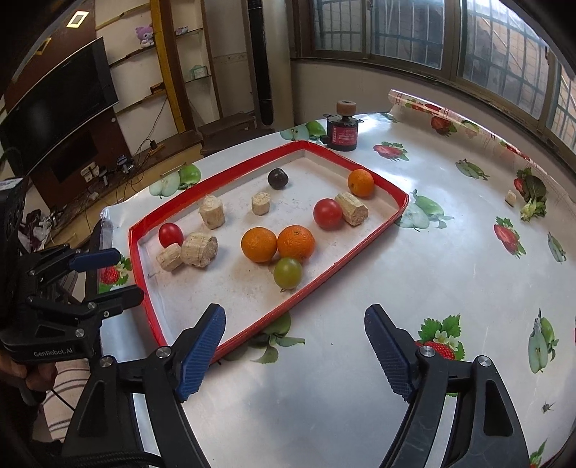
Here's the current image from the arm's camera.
Operator: Estimate the true distance between the spot at <345, 215> and the spot at <300, 314>. Use centimeters. Answer in a sentence.
Robot: The distance of the spot at <345, 215> from the spot at <300, 314> is about 11.7 cm.
Operator: How far away from the viewer does the spot at <201, 369> sit, in centimeters? Answer in a sentence.
Robot: The z-distance from the camera to the spot at <201, 369> is 7.6 cm.
Operator: I want the one farther from the camera, the spot at <300, 314> or the spot at <385, 94>. Answer in a sentence.
Robot: Of the pair the spot at <300, 314> and the spot at <385, 94>, the one farther out is the spot at <385, 94>.
